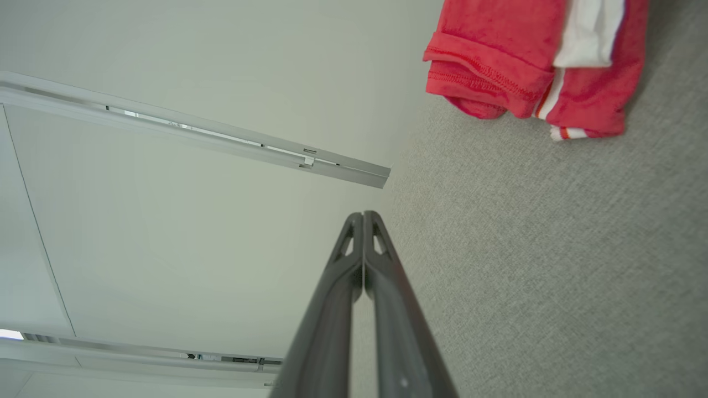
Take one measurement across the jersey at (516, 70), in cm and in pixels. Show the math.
Physical size: about 14.3 cm
Edges: (429, 70), (641, 70)
Size in the image = 641 - 429 = 212 px
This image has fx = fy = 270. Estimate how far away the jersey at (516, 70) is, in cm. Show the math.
Depth = focal length * physical size / size in the image = 270 * 14.3 / 212 = 18.2 cm
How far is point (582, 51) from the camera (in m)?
0.13
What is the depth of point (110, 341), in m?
1.16
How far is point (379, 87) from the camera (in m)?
0.69
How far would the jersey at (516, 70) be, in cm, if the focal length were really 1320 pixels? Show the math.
Depth = focal length * physical size / size in the image = 1320 * 14.3 / 212 = 89.0 cm
